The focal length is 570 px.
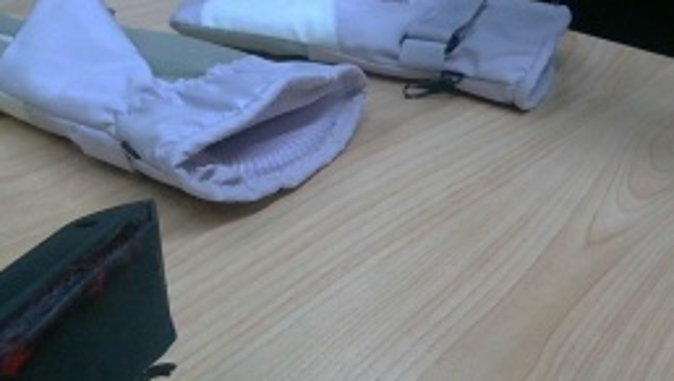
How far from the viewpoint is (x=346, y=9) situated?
33.5 cm

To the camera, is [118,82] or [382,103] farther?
[382,103]

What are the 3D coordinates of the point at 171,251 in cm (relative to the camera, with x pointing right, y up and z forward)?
(-5.7, -2.2, 20.2)

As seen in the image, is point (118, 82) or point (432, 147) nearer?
point (118, 82)

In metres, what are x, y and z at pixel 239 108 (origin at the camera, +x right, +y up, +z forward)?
(-0.035, 0.030, 0.212)

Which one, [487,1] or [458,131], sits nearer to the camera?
[458,131]

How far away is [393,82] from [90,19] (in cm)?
15.9

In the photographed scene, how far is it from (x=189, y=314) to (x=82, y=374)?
0.356ft

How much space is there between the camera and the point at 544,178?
0.244m

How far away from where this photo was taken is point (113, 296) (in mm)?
77

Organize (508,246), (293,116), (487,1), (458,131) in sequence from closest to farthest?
(508,246), (293,116), (458,131), (487,1)

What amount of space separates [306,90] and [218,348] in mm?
115

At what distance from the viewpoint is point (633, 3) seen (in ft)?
1.477

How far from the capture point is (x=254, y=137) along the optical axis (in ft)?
0.758

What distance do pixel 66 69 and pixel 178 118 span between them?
0.249ft

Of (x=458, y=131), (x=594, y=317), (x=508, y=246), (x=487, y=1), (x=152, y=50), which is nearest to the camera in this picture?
(x=594, y=317)

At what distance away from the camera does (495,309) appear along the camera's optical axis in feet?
0.580

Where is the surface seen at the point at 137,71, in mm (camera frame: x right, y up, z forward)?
(-85, 51, 251)

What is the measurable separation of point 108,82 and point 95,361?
0.194m

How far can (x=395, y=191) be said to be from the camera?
234mm

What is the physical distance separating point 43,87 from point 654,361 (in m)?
0.250

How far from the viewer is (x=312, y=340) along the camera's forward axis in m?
0.167

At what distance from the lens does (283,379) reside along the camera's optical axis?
155 mm
